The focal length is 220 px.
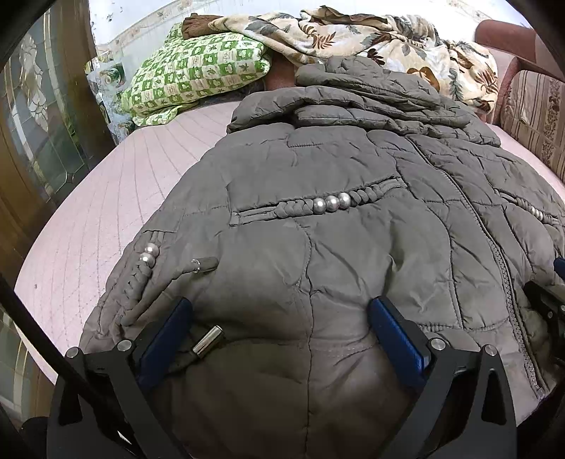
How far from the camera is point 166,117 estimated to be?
51.8cm

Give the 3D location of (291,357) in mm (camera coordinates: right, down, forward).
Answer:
(4, 52, 82)

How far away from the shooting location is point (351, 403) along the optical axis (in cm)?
6.4

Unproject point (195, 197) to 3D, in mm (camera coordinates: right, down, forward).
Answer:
(-69, -31, 165)

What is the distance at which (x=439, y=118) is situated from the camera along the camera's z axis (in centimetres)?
23.0

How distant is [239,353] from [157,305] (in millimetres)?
53

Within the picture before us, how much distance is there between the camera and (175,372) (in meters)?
0.08

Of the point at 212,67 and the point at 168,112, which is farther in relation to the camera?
the point at 168,112

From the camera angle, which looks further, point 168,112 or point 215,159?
point 168,112

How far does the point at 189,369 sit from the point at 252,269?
0.202 feet

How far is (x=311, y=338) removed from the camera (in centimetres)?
8.8

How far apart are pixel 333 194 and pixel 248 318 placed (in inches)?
4.10

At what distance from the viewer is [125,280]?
108 millimetres

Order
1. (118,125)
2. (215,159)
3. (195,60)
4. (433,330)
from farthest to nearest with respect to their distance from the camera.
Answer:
1. (118,125)
2. (195,60)
3. (215,159)
4. (433,330)

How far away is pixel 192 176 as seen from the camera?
0.19 meters

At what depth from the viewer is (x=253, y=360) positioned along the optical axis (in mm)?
82

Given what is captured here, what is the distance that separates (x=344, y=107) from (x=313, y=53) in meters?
0.35

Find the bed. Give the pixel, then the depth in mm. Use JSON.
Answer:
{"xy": [106, 212], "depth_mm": 241}
